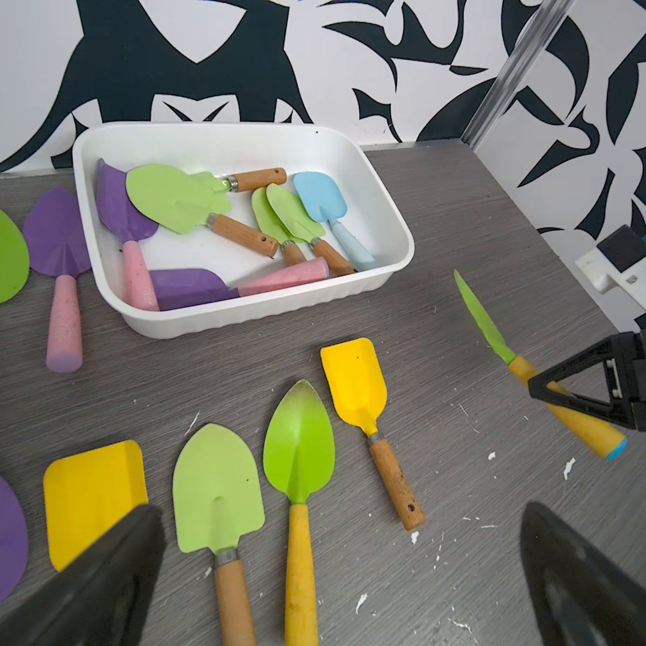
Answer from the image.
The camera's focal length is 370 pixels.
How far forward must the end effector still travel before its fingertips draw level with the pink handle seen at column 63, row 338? It's 21.7 cm.
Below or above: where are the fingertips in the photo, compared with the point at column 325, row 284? In the photo, the fingertips are below the point at column 325, row 284.
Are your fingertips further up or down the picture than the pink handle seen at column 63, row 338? In the picture, the fingertips appear further down.
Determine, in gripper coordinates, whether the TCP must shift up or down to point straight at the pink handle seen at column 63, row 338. To aim directly at the pink handle seen at column 63, row 338, the end effector must shift, in its own frame, down.
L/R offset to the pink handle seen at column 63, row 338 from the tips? Roughly 23.5 cm to the left for the pink handle seen at column 63, row 338.
